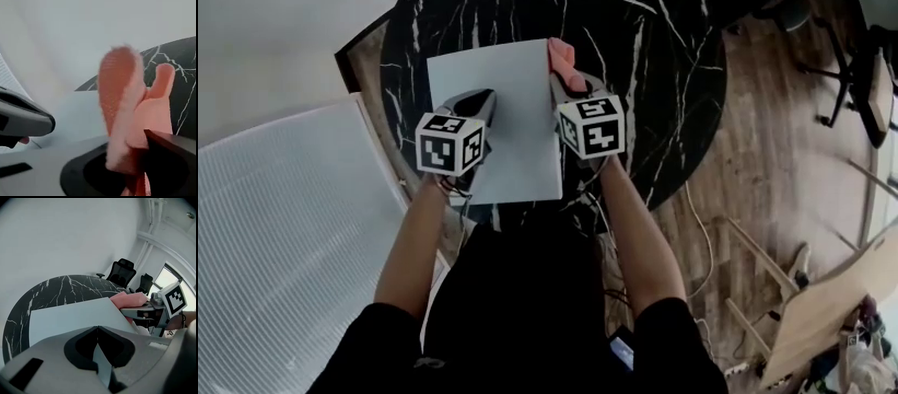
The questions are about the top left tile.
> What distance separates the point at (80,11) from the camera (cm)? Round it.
69 centimetres
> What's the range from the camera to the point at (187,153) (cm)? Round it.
6 centimetres
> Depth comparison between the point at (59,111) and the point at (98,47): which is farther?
the point at (98,47)
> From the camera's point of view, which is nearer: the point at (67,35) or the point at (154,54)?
the point at (154,54)
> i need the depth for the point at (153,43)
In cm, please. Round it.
61 centimetres
